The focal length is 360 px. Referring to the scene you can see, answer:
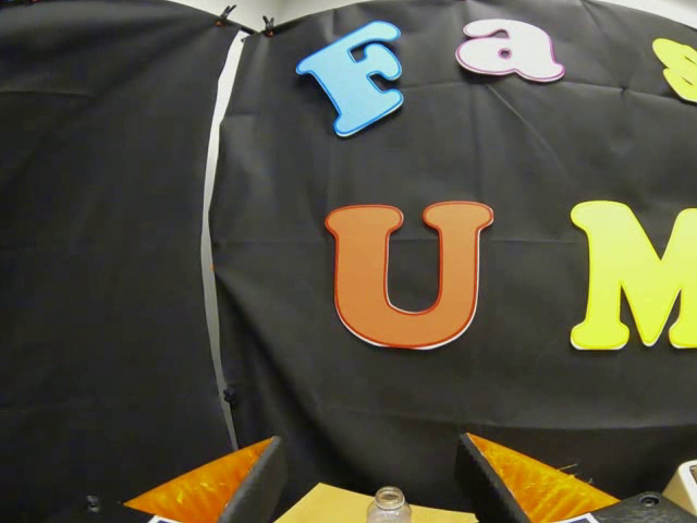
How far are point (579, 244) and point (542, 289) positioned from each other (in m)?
0.11

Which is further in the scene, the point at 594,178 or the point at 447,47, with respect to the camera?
the point at 447,47

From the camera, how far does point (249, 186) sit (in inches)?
29.12

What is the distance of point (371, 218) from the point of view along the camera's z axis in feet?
2.07

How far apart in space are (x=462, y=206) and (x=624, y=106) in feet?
1.39

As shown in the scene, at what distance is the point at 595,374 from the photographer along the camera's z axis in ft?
1.46

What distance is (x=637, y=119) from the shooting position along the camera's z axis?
434 millimetres

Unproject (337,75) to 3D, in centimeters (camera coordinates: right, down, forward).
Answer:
(-3.6, -48.6, 69.5)

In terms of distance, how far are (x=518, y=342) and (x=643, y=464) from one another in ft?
1.29

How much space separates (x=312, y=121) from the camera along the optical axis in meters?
0.71

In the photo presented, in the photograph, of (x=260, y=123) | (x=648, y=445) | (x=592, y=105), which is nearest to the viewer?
(x=648, y=445)

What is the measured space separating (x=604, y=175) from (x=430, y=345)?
47.1 centimetres

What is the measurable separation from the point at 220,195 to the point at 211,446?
0.68m

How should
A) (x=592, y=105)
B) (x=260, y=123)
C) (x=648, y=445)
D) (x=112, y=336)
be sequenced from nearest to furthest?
(x=648, y=445) < (x=592, y=105) < (x=112, y=336) < (x=260, y=123)

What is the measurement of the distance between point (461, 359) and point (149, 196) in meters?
0.76

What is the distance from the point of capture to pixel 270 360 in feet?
2.22

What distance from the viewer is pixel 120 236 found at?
63.6 cm

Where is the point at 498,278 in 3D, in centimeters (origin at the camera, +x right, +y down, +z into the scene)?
(24.8, 2.8, 53.9)

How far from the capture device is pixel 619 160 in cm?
46.1

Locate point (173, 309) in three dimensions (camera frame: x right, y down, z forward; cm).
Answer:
(-39.3, 11.1, 70.3)

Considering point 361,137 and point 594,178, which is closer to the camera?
point 594,178

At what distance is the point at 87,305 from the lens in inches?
22.29

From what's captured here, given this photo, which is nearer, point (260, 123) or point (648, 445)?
point (648, 445)
